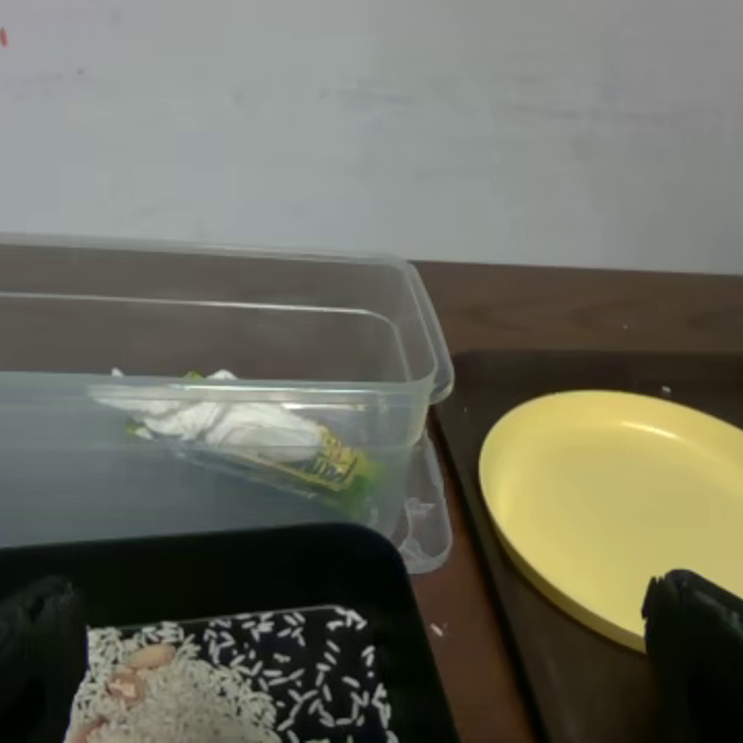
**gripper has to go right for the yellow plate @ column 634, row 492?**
yes

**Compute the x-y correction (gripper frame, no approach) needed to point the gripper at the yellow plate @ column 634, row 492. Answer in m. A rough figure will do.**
0.15m right; 0.14m down

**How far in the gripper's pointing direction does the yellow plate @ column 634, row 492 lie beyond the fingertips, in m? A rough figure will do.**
0.22m

